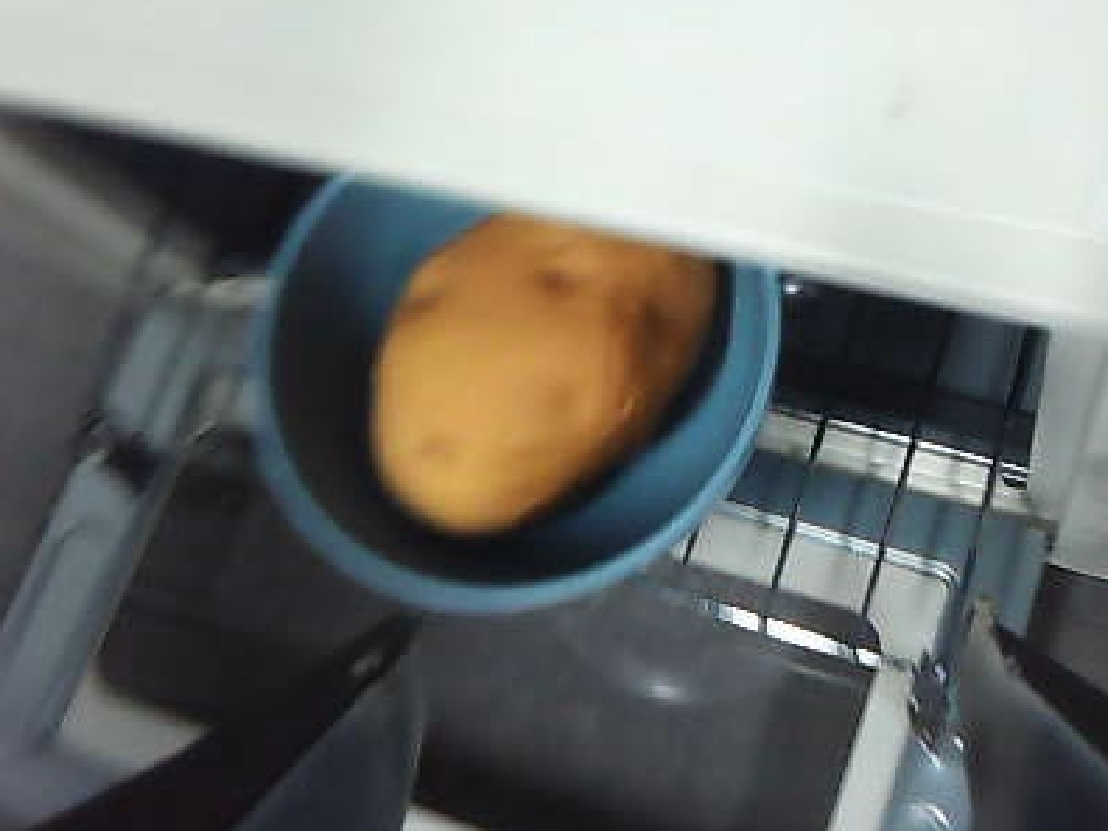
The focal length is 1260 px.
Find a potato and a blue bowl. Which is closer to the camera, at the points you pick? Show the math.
Potato: pixel (541, 339), depth ≈ 24.4 cm
Blue bowl: pixel (342, 267), depth ≈ 29.4 cm
Compare the depths: 24.4 < 29.4
Closer: potato
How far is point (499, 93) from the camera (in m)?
0.204
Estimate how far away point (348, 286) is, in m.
0.297
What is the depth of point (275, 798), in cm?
9.4
